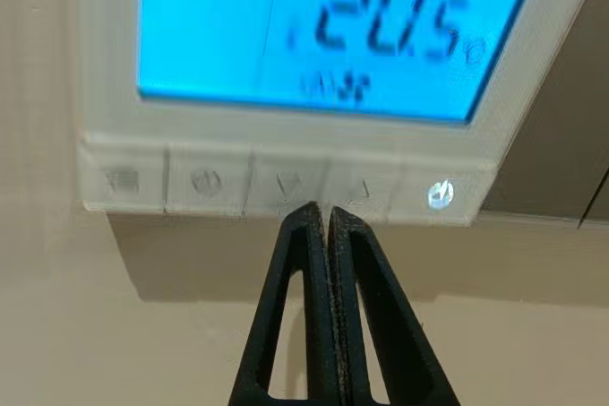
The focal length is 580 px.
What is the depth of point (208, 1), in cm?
9.7
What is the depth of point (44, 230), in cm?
13.9
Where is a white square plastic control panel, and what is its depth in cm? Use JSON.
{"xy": [103, 47], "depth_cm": 9.9}
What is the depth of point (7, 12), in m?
0.106
